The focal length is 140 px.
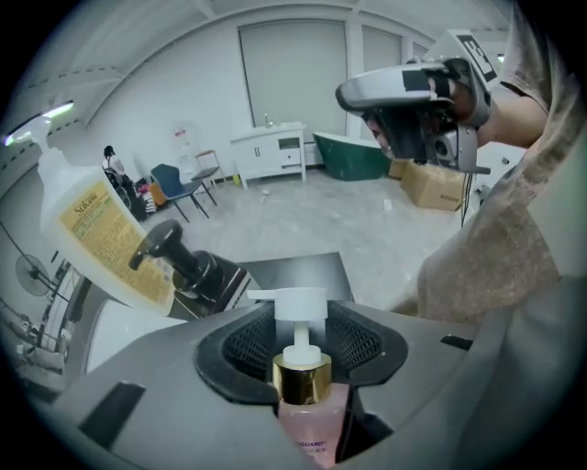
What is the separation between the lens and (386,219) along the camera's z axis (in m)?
1.42

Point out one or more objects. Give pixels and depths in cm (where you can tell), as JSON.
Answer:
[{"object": "black pump dispenser", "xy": [179, 258], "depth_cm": 9.1}, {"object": "small pink bottle", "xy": [307, 427]}]

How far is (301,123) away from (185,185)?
6.638 ft

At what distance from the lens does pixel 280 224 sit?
1.51 metres

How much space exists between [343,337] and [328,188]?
202.7 centimetres

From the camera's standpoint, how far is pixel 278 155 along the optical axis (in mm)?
1889

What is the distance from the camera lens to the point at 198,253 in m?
0.12

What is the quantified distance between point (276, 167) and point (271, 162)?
121mm

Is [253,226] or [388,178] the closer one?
[253,226]

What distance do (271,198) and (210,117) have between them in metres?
1.85

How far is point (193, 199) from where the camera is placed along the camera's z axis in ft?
4.94

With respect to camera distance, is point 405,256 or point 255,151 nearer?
point 405,256

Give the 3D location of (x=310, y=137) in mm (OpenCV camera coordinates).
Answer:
(207, -1734, 2183)

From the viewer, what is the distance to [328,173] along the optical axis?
227.1 cm

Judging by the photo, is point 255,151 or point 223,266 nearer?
point 223,266

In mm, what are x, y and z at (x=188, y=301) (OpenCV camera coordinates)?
(-114, 69, 113)

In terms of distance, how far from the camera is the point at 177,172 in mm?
1498

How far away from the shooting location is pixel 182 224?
168.7cm
